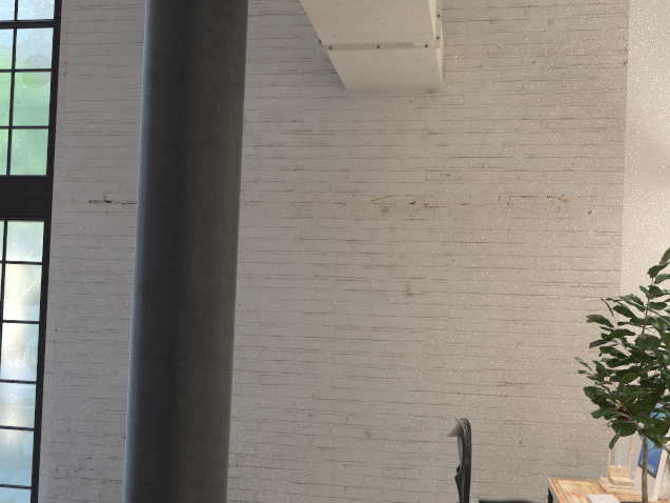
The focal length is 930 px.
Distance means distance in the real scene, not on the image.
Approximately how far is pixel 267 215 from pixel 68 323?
151 cm

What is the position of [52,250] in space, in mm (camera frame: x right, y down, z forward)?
(-1885, -4, 6139)

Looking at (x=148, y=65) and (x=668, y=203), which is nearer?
(x=148, y=65)

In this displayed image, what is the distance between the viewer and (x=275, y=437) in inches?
228

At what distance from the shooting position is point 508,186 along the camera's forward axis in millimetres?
5721

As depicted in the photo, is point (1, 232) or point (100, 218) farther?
point (1, 232)

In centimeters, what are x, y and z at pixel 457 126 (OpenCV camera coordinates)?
(74, -76, 581)

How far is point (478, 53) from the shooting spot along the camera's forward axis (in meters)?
5.83

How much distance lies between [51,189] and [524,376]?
344 centimetres

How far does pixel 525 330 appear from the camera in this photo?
5.62 m

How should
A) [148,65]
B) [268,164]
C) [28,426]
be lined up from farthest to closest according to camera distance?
[28,426] → [268,164] → [148,65]

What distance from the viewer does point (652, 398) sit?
131 inches

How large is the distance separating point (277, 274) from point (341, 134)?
96 centimetres

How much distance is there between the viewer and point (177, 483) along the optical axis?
4.41 meters

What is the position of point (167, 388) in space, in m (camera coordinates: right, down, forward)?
(-0.81, 0.66, 4.45)

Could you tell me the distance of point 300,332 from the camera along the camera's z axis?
5826 millimetres

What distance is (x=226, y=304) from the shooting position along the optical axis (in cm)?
463

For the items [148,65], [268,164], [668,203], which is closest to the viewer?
[148,65]

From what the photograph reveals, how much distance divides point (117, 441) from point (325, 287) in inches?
66.6

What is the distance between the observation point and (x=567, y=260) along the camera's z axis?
5.62 meters

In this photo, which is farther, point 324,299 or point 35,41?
point 35,41

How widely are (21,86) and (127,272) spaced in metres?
1.69

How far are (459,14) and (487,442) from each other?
2614 mm
